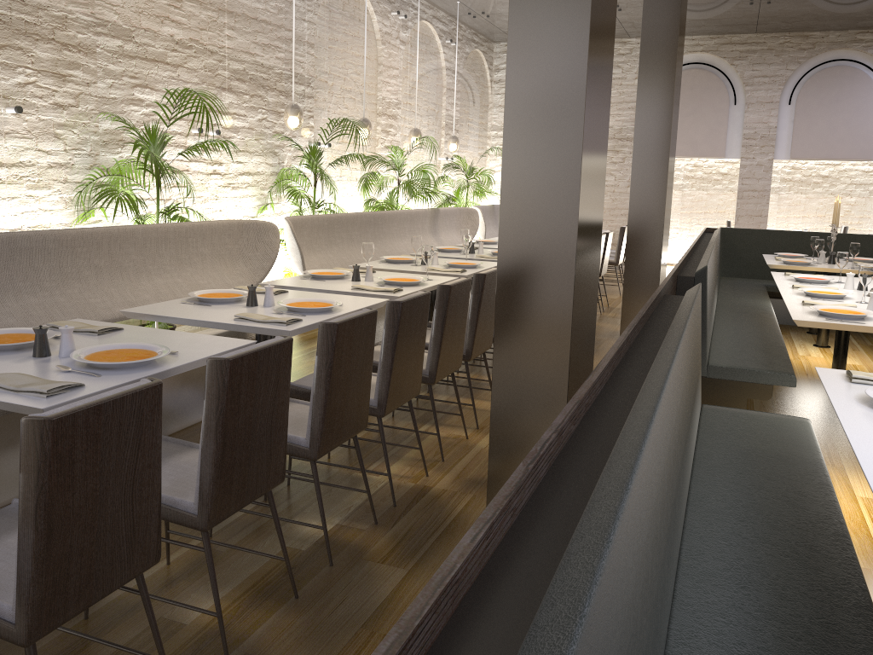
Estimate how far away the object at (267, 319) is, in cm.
342.2
